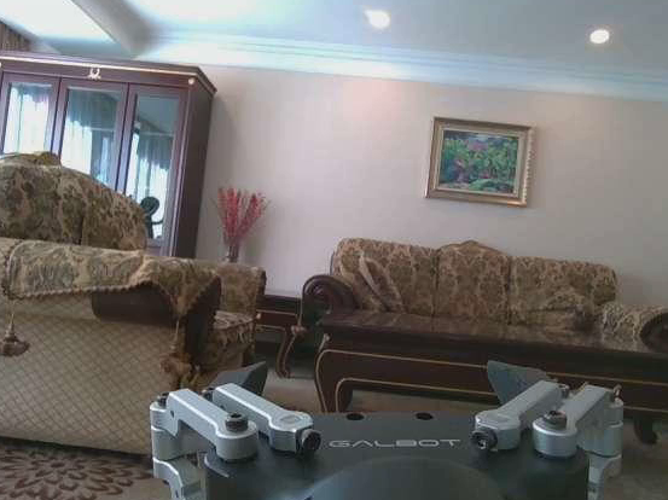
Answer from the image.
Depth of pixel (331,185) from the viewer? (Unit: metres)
Roughly 3.65 m.

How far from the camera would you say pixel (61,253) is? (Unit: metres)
Roughly 1.38 m.

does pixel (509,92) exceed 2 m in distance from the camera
Yes.

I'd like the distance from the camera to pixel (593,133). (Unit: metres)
Roughly 3.52 m.

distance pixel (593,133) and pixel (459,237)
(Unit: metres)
Roughly 1.29 m.

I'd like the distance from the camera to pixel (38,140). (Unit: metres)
Roughly 3.44 m.

